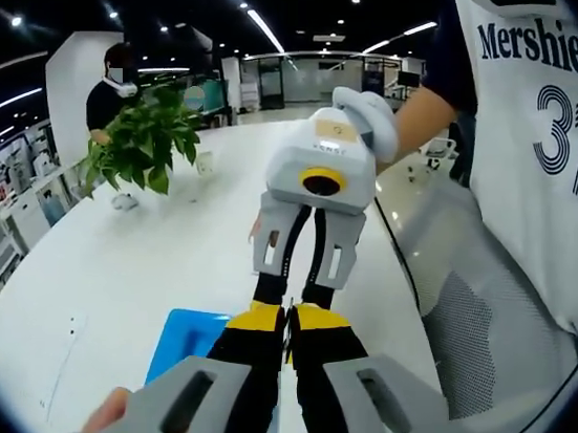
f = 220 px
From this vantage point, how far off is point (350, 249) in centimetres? 16.7 cm
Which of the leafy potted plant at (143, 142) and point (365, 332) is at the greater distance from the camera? the leafy potted plant at (143, 142)
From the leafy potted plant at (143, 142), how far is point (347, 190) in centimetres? 48.7 cm
